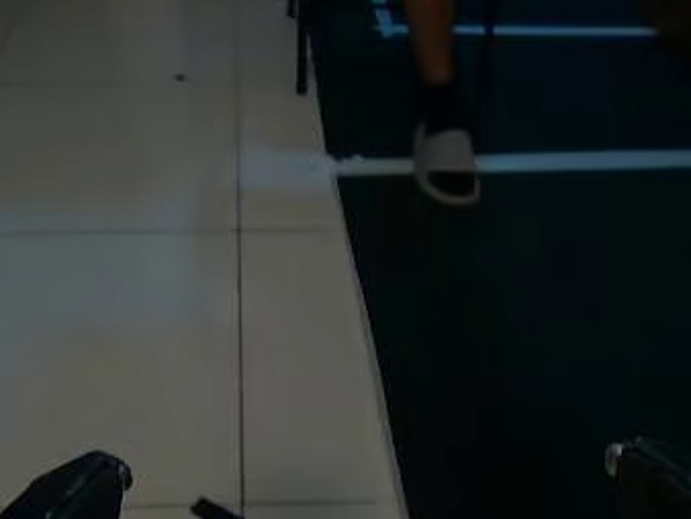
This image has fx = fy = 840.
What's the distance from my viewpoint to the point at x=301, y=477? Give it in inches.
38.0 in.
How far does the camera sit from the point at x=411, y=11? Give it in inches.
56.1 in.
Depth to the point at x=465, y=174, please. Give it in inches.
55.5 in.
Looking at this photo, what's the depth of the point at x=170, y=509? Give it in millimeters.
914 mm.
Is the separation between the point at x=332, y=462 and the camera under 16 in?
No.
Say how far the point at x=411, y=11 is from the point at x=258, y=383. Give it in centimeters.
70.4 cm.
